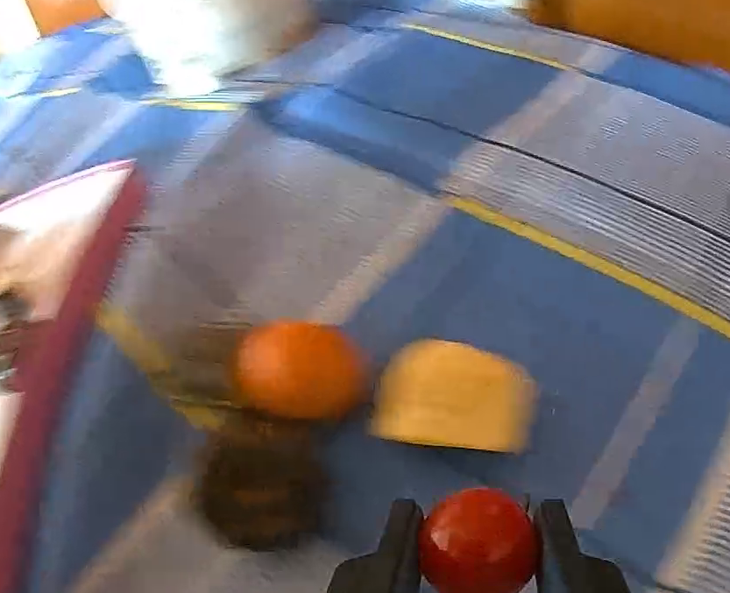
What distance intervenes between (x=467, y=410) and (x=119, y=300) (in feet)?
0.585

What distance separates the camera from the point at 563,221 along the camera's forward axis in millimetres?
244

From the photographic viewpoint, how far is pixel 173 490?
20.1cm

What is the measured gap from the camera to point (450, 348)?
0.607 ft

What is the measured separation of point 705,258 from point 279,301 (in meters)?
0.200

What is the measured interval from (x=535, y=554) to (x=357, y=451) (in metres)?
0.106

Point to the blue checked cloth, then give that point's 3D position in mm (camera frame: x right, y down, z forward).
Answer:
(663,373), at (116, 28, 185)

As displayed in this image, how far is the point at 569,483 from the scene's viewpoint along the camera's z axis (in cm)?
16.9

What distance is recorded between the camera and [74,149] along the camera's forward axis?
1.441ft

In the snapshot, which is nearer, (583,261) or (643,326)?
(643,326)

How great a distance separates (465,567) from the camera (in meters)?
0.095

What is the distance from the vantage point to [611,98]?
302 mm

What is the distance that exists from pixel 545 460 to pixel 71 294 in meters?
0.244

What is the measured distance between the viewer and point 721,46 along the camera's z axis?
0.310 m

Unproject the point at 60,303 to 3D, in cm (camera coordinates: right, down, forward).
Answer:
(-16.0, -0.2, 24.9)

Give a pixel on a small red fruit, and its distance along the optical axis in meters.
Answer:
[478,546], 0.095 meters

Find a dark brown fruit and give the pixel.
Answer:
(259, 491)

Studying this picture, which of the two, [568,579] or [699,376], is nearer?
[568,579]

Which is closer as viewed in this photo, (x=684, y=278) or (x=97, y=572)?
(x=97, y=572)

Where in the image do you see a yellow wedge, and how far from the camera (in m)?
(452, 397), 0.176 m

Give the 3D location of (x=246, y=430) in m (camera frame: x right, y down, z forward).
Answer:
(-0.041, 0.044, 0.176)
